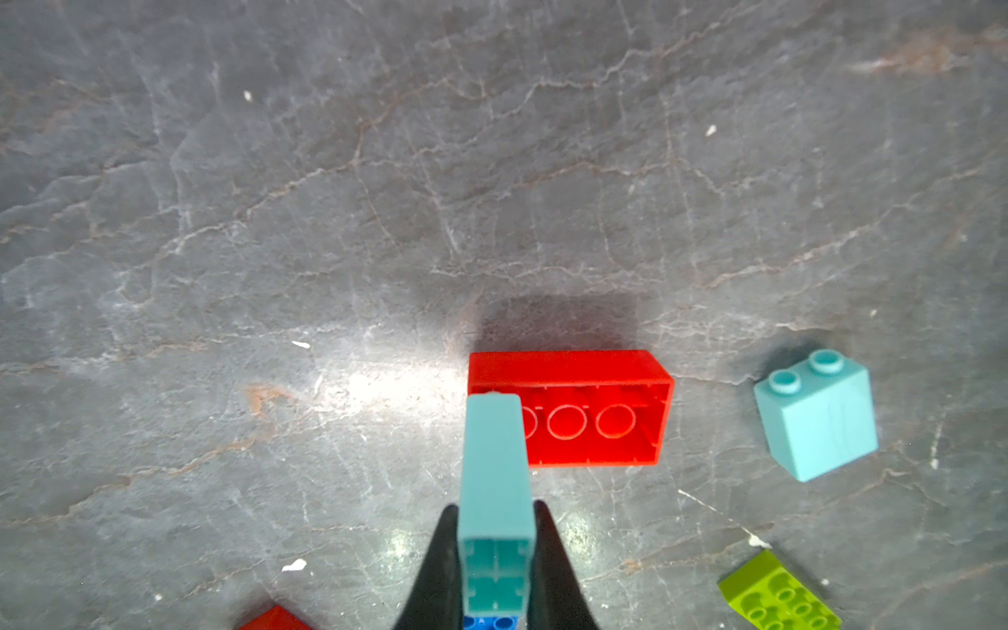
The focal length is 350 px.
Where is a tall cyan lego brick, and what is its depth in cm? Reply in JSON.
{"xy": [495, 506], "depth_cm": 7.4}
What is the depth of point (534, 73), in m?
0.102
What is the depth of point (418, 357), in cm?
12.9
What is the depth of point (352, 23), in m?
0.095
